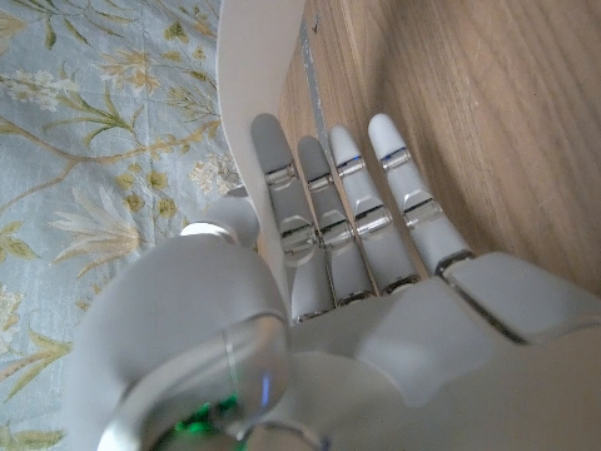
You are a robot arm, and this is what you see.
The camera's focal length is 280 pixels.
From this vantage point, how far off is point <334, 233>? Round it.
The scene depth at point <334, 233> is 0.12 metres.
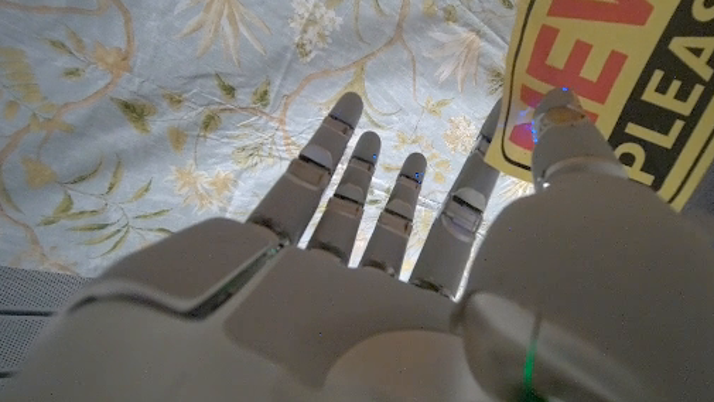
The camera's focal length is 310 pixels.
From this vantage point, how far off is point <98, 48>? Round it.
The scene depth at point <98, 48> is 0.45 metres.
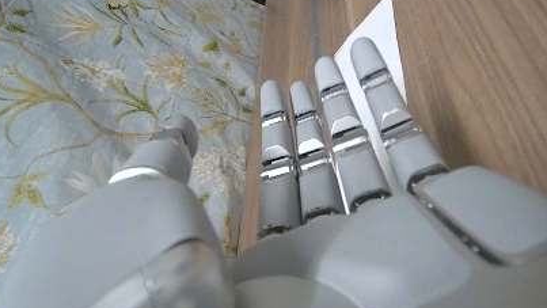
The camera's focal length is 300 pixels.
From this vantage point, how far off is the strip at <382, 26>? Round it.
The scene depth at the strip at <382, 26> is 0.32 metres.
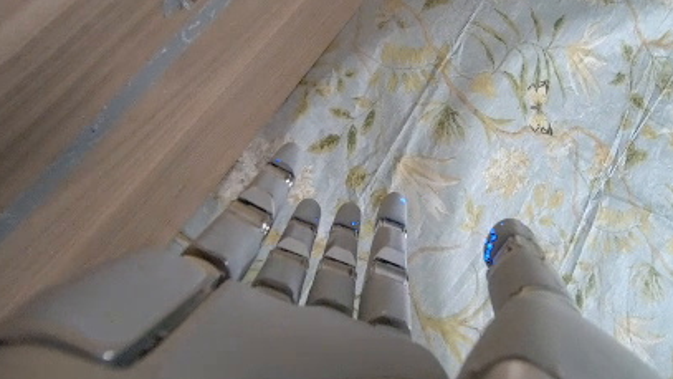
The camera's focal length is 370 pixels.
From this vantage point, how far off is point <374, 156>? Round it.
The scene depth at point <374, 156> is 0.54 metres.
